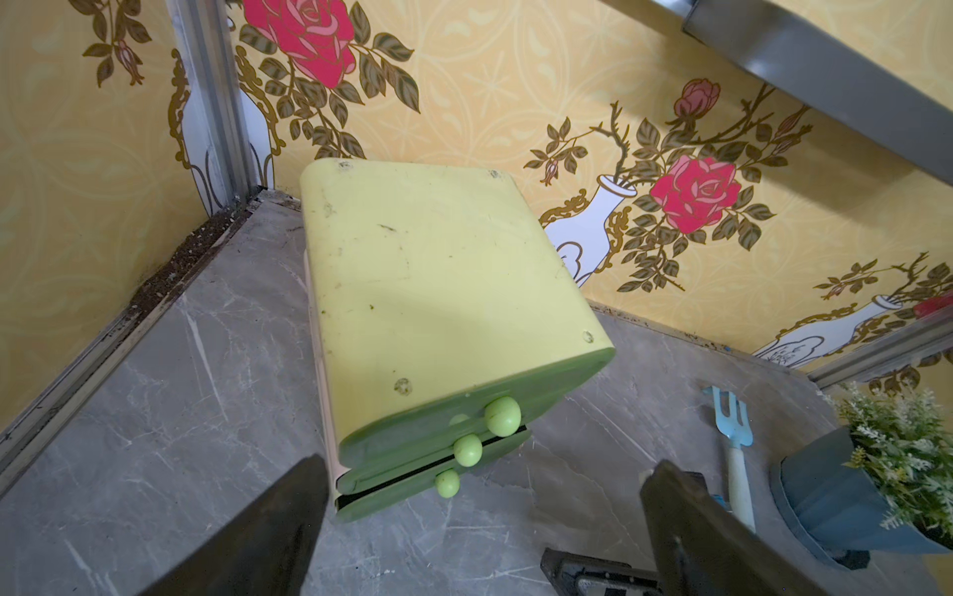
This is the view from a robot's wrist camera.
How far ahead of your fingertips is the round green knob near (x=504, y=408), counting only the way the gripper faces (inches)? I'd say 3.7 in.
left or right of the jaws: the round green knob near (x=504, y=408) I'd say right.
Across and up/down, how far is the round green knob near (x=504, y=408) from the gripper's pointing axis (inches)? Go 0.6 in right and 2.8 in down.
